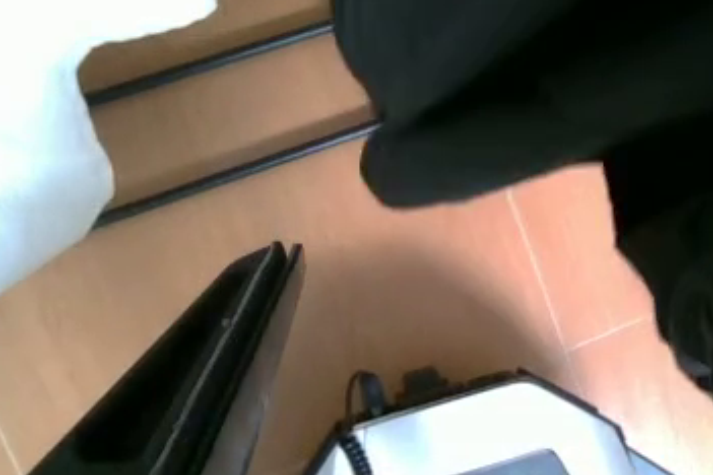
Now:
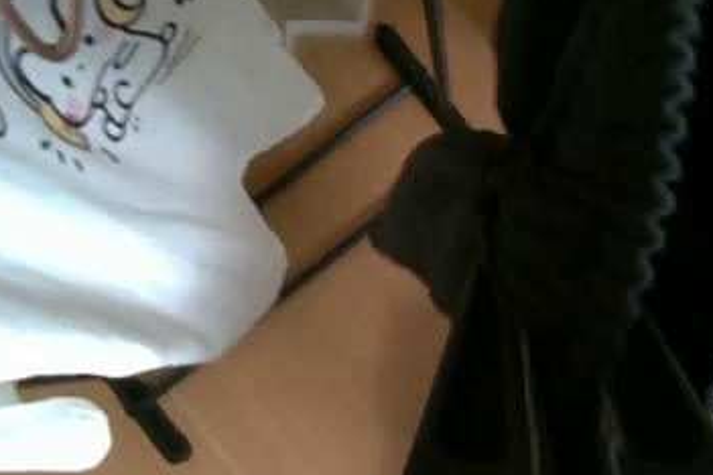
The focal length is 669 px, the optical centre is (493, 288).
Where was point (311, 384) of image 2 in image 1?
[116, 329]
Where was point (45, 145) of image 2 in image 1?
out of view
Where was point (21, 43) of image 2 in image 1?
out of view
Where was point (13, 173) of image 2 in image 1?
out of view
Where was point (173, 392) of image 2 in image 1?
out of view
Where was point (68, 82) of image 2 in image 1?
out of view
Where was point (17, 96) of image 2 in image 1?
out of view
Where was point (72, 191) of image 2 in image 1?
out of view
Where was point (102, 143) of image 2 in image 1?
out of view
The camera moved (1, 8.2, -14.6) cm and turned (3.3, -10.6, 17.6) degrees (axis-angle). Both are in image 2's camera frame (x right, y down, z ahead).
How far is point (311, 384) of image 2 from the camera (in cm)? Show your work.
Same point in image 1: (116, 329)
Lens distortion: small
With the camera's turn undone = (116, 329) rotated by (-3.3, 10.6, -17.6) degrees = (294, 449)
Parallax in y = 449 − 384 = 65 px
Pixels from centre = 449 − 288 = 161 px
Depth = (focal length × move down − pixels from centre × move ahead) ÷ parallax = (669 × 8.2 − 161 × (-14.6)) ÷ 65 = (5485.8 − (-2350.6)) ÷ 65 = 7836.4 ÷ 65 = 120.6 cm
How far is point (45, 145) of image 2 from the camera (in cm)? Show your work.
Same point in image 1: out of view, so can't triangulate
Depth by eye ≈ 43.9 cm
